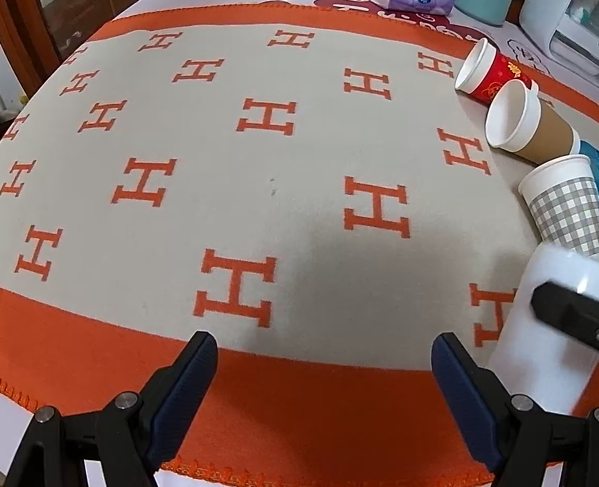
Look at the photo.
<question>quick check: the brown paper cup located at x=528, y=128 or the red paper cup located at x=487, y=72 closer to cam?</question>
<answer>The brown paper cup is closest.</answer>
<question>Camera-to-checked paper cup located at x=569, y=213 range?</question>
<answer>Looks like 161 mm.</answer>
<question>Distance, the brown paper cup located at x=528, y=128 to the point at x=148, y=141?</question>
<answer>About 316 mm apart.</answer>
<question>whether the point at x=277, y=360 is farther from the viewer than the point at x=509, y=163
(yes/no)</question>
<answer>no</answer>
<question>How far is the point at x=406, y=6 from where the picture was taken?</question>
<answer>It's about 374 mm away.</answer>
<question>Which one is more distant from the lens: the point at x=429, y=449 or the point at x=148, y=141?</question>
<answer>The point at x=148, y=141 is the more distant one.</answer>
